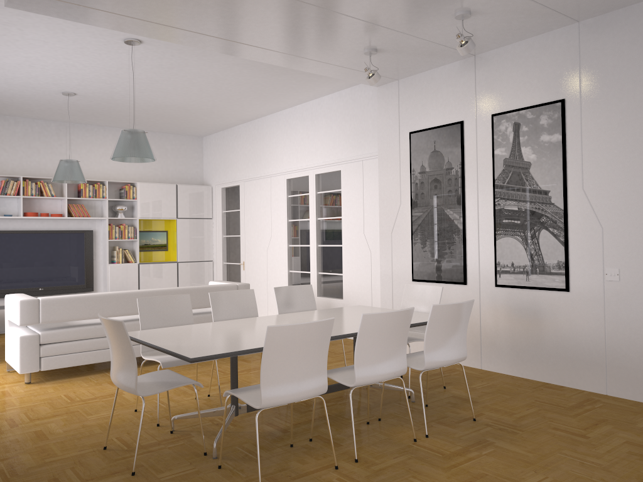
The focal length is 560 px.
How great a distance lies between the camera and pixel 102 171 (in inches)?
396

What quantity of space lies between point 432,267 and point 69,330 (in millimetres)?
3962

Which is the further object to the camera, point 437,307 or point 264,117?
point 264,117

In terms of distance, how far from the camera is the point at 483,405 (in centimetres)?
461

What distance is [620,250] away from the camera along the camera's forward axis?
15.6ft

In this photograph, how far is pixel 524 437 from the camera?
12.7 feet

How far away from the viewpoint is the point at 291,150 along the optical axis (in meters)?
8.85

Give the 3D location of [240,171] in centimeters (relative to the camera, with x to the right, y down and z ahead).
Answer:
(-147, -106, 1011)

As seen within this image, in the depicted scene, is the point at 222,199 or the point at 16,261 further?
the point at 222,199

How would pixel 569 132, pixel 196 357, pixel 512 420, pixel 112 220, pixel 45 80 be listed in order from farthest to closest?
pixel 112 220
pixel 45 80
pixel 569 132
pixel 512 420
pixel 196 357

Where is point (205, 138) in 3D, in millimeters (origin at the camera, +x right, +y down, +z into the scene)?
(-2332, -1832, 11208)

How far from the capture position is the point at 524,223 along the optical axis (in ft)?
17.9

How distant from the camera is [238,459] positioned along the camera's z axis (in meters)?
3.56

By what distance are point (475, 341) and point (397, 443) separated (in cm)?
243

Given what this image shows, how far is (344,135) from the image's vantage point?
25.7 feet

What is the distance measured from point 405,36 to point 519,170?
67.5 inches

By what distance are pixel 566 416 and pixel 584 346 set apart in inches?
36.8

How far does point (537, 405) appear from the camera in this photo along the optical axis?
4.59 m

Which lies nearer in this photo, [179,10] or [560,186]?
[179,10]

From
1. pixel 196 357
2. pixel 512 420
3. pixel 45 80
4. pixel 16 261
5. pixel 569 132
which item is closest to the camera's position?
pixel 196 357

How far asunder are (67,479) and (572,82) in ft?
16.6

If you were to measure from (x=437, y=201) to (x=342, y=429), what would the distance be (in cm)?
308

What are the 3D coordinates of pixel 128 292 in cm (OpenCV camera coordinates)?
(-212, 70, 610)
